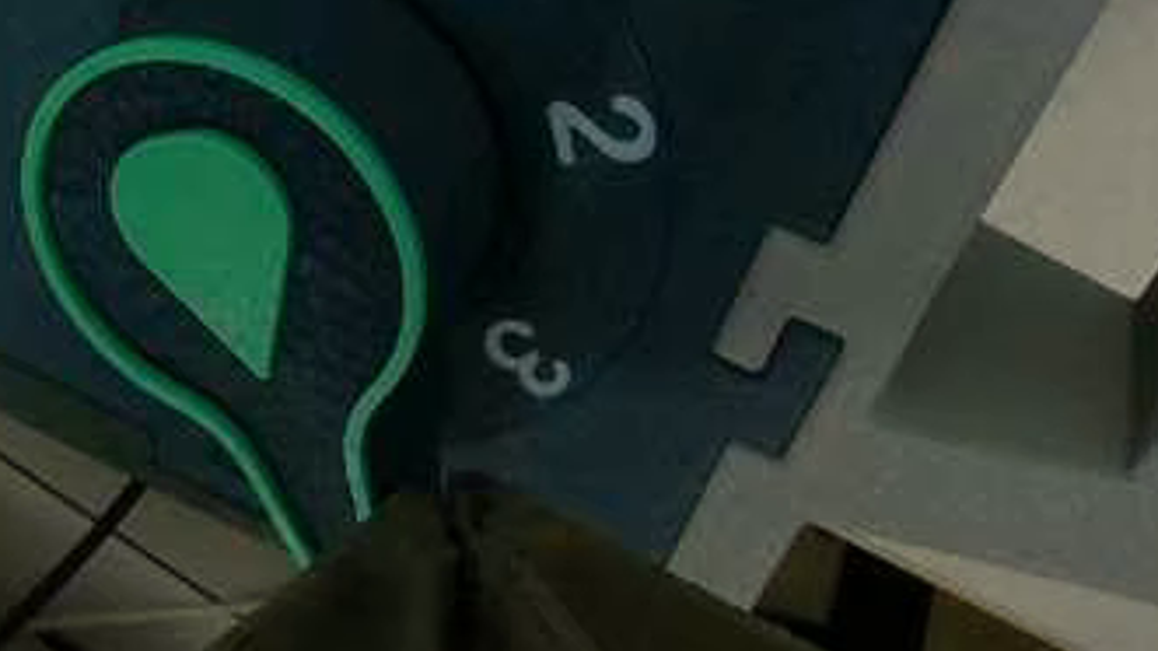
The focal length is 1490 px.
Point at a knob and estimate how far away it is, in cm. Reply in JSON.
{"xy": [264, 162], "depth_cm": 12.8}
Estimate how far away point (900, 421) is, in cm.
14.0
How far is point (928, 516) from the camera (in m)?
0.144
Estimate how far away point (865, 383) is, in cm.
13.9
